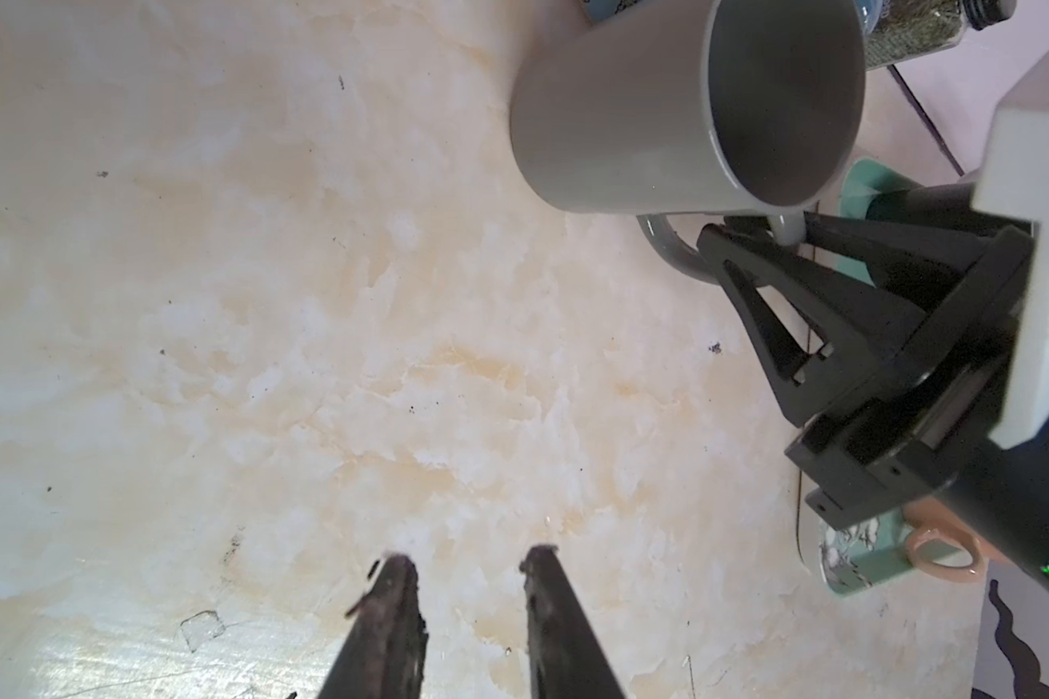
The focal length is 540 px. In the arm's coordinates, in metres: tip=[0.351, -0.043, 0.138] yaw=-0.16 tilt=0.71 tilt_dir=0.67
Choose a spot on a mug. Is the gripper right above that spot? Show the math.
Mug: pixel (686, 93)
Spot straight below the gripper: (288, 438)
Offset right in the picture ≈ 0.097 m
Offset up in the picture ≈ 0.110 m
Picture right, in the arm's axes = (cos(yaw), sin(yaw)) = (cos(-0.16), sin(-0.16)) = (0.987, -0.159)
Picture up, in the arm's axes = (-sin(yaw), cos(yaw)) = (0.159, 0.987)
Move = offset right · picture right + offset up · picture up = 0.097 · (0.987, -0.159) + 0.110 · (0.159, 0.987) = (0.113, 0.093) m
New position = tip + move = (0.351, -0.043) + (0.113, 0.093) = (0.464, 0.050) m
Distance to move = √(0.113² + 0.093²) = 0.146 m
Lined up (within 0.02 m)? 0.146 ≥ 0.02, so no
